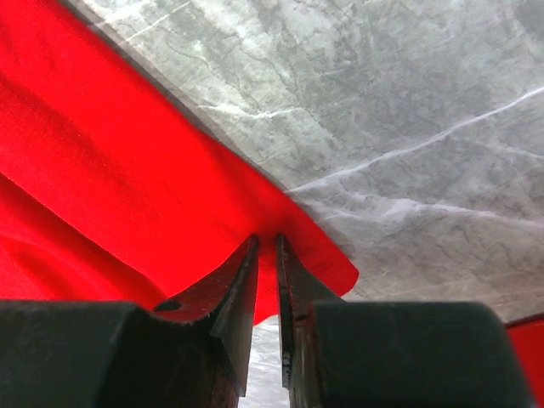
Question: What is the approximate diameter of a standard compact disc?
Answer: A standard compact disc is approximately 12 centimetres in diameter.

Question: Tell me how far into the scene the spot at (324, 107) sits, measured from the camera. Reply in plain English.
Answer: Maybe 10.7 cm.

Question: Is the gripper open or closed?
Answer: The gripper is slightly open, with a narrow gap between its fingertips.

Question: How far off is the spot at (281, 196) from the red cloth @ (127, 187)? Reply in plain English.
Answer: Approximately 6.0 cm.

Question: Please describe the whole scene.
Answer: A bright red cloth lies across the left side of a grey, marble-patterned surface with pale veins. Two dark gripper fingers extend from the bottom of the view over a corner of the cloth. Another patch of red is partly visible at the lower right edge.

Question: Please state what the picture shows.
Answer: The picture shows a dark two-fingered gripper positioned over a red cloth on a grey, marble-patterned surface.

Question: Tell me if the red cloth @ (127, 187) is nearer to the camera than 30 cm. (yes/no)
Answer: Yes.

